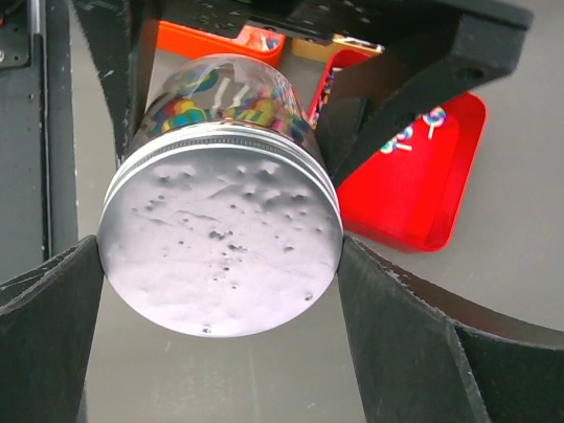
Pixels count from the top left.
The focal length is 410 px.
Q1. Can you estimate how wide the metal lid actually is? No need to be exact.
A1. 8 cm

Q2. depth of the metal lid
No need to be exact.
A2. 13 cm

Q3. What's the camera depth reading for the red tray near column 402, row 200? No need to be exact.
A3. 48 cm

